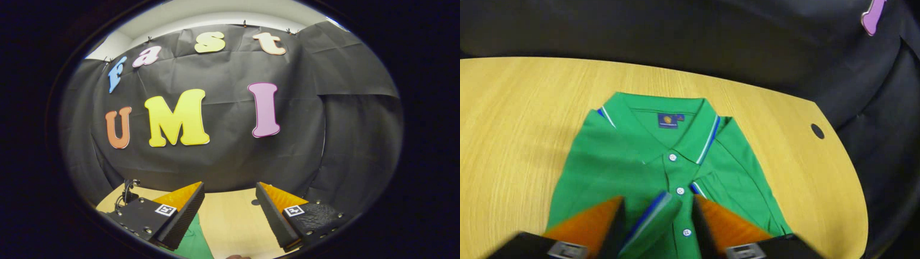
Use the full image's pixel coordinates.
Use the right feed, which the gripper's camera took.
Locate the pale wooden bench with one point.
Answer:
(484, 144)

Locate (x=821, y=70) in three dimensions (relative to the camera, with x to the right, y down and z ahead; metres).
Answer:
(0.347, -0.167, 0.387)

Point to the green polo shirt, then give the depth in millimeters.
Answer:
(640,155), 188 millimeters

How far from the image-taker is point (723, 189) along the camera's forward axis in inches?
7.53

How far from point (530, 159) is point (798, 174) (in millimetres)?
358

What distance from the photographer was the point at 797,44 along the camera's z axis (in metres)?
0.318

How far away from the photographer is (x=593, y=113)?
203mm

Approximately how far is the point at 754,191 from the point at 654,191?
0.114 metres

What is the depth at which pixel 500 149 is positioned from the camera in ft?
0.435

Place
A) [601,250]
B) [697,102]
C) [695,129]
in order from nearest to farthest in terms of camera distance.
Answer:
[601,250]
[695,129]
[697,102]

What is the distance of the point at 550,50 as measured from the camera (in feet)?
0.808

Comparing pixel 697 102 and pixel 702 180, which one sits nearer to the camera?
pixel 702 180

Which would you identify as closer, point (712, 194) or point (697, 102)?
point (712, 194)

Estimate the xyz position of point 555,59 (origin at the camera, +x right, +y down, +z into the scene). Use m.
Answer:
(-0.235, -0.143, 0.255)

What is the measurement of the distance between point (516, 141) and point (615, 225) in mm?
162

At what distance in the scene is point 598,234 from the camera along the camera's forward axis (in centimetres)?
8.1

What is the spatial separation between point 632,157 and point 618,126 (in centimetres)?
4.4

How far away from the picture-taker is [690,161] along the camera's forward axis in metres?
0.205

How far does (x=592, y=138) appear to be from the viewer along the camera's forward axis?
0.591 feet

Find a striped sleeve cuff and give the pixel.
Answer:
[649, 219]
